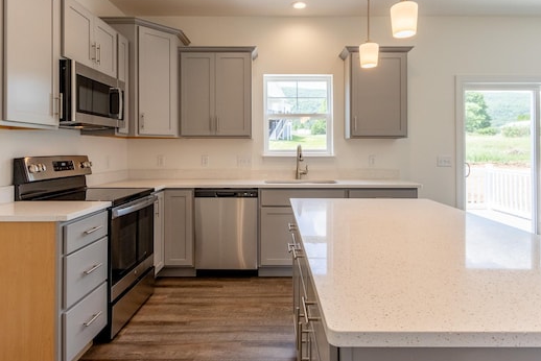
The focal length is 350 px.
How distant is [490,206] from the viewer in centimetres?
421

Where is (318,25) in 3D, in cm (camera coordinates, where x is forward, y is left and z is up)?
(390, -53, 176)

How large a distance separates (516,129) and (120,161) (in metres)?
4.49

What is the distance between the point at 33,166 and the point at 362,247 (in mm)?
2146

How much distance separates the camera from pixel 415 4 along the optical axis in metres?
1.71

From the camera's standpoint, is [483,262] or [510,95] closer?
[483,262]

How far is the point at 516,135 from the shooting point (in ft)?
13.6

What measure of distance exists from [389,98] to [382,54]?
18.1 inches

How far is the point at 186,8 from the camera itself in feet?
11.8

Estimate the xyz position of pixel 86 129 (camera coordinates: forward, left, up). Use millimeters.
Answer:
(2758, 1516, 417)

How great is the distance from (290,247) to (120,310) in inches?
54.6

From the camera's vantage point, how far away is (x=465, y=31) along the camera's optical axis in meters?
3.99

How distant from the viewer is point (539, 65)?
4.06m

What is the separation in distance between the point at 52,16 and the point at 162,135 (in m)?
1.51

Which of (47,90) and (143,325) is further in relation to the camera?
(143,325)

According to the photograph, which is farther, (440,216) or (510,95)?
(510,95)

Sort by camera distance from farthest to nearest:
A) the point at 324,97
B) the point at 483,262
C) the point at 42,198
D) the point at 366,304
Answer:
1. the point at 324,97
2. the point at 42,198
3. the point at 483,262
4. the point at 366,304

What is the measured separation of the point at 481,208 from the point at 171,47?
391cm

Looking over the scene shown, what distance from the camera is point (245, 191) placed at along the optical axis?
3.39m

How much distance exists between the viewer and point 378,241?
4.24ft

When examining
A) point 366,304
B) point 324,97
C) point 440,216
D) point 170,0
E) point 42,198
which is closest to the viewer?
point 366,304

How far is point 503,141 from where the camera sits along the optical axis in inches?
163

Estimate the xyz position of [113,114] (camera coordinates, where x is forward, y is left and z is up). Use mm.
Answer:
(2729, 1276, 539)
